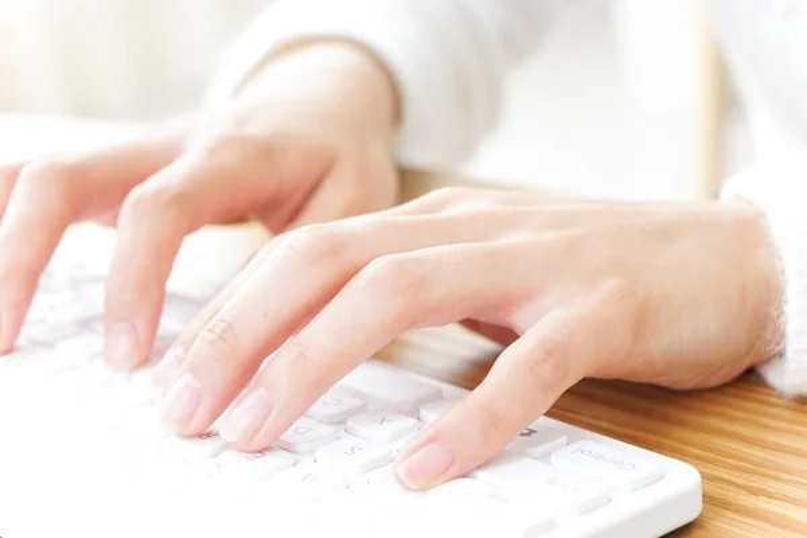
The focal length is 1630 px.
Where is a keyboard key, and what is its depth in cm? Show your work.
Location: (542, 483)
Opposite edges: (472, 471), (605, 502)
Size in pixels = √((605 − 472)² + (502 − 471)²) = 137 px
True size ≈ 3.2 cm
Distance = focal length × true size / size in pixels = 1630 × 3.2 / 137 = 38.1 cm
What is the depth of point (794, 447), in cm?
43.0
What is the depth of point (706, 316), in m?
0.47
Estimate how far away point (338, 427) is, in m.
0.42
